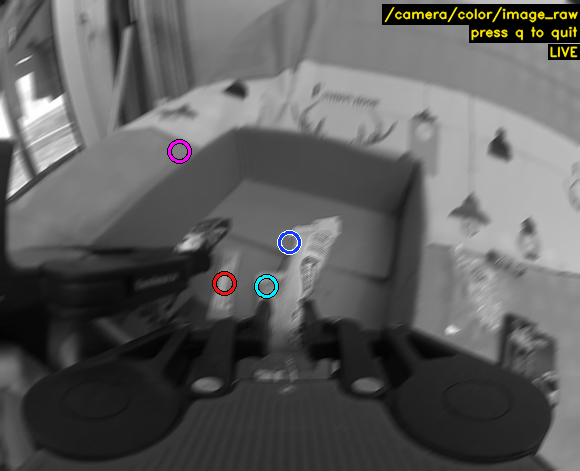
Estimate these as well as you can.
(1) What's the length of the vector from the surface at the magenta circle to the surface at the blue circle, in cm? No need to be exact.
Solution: approximately 20 centimetres
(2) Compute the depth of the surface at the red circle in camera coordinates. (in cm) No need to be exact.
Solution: approximately 30 centimetres
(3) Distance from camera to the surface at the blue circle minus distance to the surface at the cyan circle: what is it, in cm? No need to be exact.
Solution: approximately 6 centimetres
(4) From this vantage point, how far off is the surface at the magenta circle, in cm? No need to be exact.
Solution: approximately 33 centimetres
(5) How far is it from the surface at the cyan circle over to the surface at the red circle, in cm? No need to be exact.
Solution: approximately 5 centimetres
